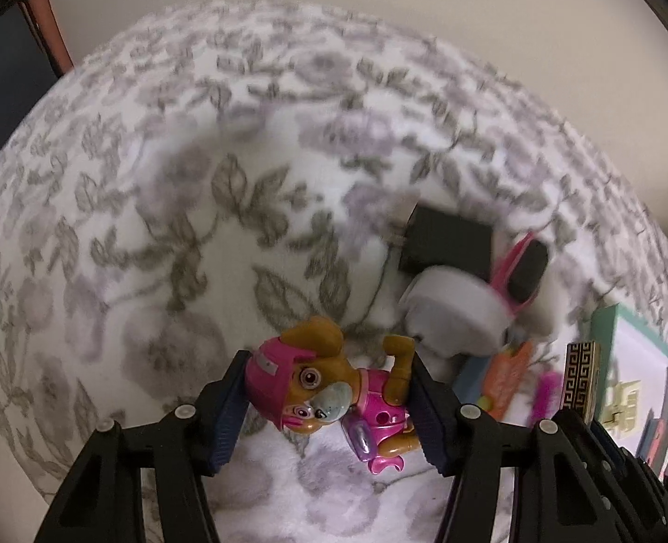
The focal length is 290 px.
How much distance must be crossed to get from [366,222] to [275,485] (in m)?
0.165

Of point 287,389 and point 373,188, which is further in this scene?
point 373,188

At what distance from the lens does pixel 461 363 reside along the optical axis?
0.502 ft

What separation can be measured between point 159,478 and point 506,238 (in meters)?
0.230

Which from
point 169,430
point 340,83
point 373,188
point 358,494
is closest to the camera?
point 169,430

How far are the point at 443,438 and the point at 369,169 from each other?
171 millimetres

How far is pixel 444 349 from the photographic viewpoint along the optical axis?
147 mm

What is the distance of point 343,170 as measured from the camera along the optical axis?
0.615 feet

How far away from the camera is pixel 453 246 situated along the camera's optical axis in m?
0.146

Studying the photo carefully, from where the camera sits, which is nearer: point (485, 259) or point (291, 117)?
point (485, 259)

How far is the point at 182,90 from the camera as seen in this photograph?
210 millimetres

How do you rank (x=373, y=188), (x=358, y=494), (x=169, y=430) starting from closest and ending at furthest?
(x=169, y=430), (x=358, y=494), (x=373, y=188)

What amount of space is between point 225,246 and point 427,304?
119 mm

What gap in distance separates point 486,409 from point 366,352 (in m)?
0.077

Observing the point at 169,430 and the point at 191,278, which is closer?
the point at 169,430

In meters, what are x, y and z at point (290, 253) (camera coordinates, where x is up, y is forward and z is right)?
(0.010, 0.165, -0.025)

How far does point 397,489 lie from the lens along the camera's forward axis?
12.6 centimetres

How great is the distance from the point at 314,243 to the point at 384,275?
0.045 m

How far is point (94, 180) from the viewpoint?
0.171 metres

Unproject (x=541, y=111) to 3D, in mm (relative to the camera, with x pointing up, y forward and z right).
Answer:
(211, 255, 272)

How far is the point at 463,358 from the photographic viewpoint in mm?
154

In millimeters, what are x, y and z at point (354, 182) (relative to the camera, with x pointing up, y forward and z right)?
(60, 185, 14)

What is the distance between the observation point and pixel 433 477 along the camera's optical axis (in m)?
0.130
